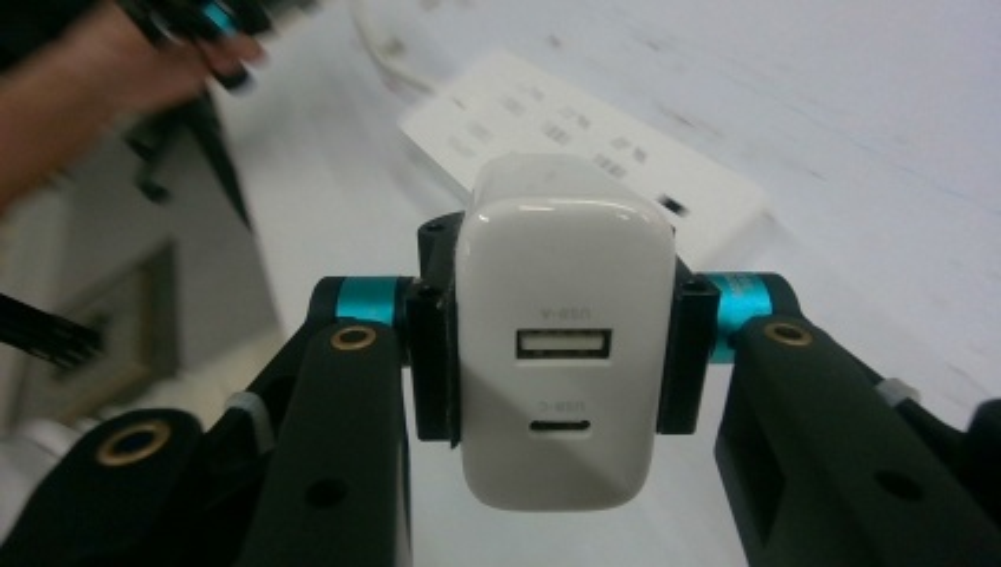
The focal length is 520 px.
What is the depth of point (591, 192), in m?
0.080
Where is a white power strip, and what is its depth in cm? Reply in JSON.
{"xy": [508, 109], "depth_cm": 30.0}
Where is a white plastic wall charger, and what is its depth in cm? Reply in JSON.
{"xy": [565, 249], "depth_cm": 7.9}
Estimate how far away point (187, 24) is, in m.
0.286
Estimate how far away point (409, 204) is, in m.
0.334
